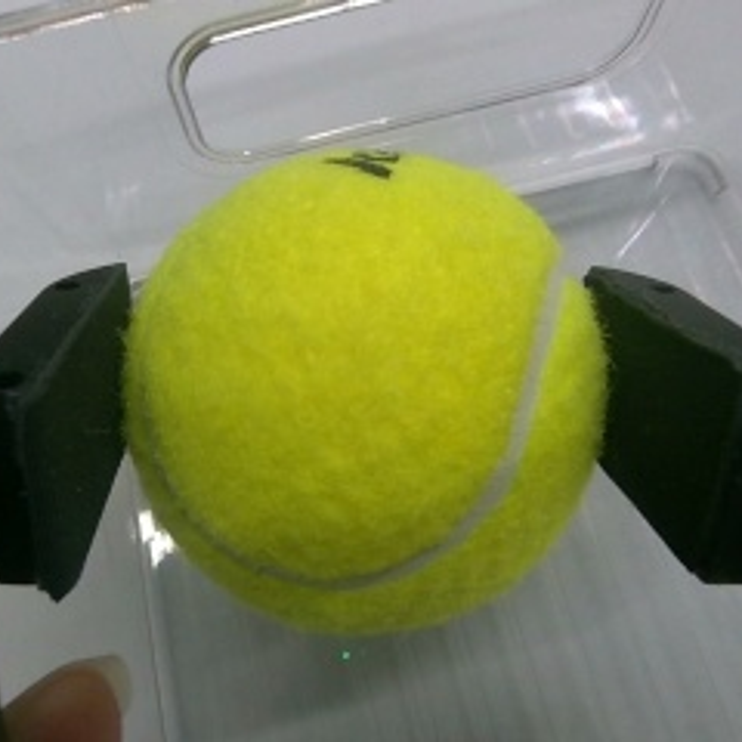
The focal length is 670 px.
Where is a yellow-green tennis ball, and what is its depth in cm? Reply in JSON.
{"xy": [363, 366], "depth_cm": 6.0}
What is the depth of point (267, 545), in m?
0.066
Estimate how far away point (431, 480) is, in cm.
6.2
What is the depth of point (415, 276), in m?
0.062
